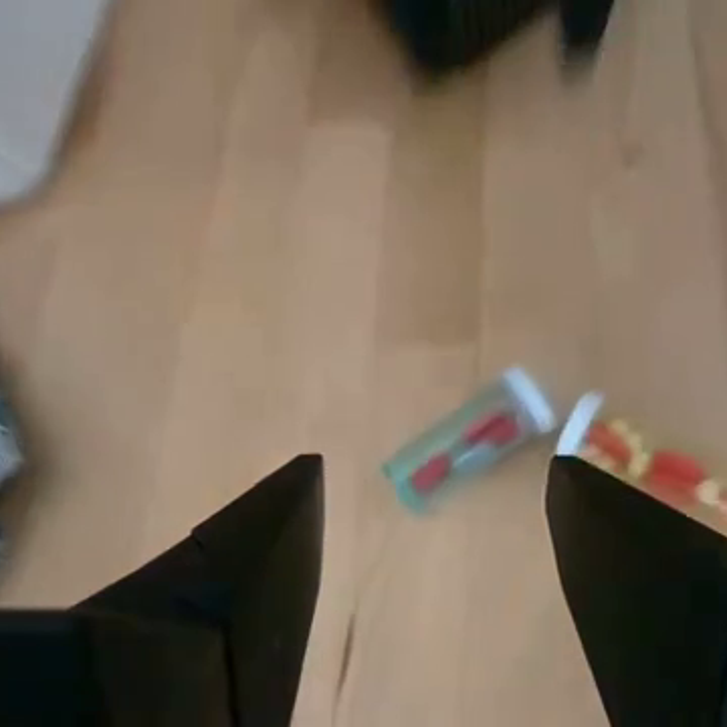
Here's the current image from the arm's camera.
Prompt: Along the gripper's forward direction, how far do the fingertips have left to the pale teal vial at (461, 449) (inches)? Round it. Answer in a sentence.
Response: Moving straight along its axis, the tool tip reaches the level of the pale teal vial at (461, 449) after 5 in.

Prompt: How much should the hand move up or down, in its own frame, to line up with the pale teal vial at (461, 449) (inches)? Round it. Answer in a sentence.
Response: In the gripper's frame, the vertical correction needed to align with the pale teal vial at (461, 449) is 2 in down.

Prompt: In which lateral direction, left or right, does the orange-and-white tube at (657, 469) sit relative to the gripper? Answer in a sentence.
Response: Measured against the claw, the orange-and-white tube at (657, 469) lies right.

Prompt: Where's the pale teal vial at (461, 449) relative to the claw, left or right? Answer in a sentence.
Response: The side of the gripper that the pale teal vial at (461, 449) is on is the right.

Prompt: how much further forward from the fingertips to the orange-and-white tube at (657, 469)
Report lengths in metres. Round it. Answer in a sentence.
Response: Along where the gripper points, the separation between its tips and the orange-and-white tube at (657, 469) is 0.10 m.

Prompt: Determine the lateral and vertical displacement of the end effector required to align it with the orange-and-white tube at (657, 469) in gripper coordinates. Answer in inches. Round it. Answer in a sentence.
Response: To line the gripper up with the orange-and-white tube at (657, 469) in its own frame, it should move 3 in to the right and 2 in down.

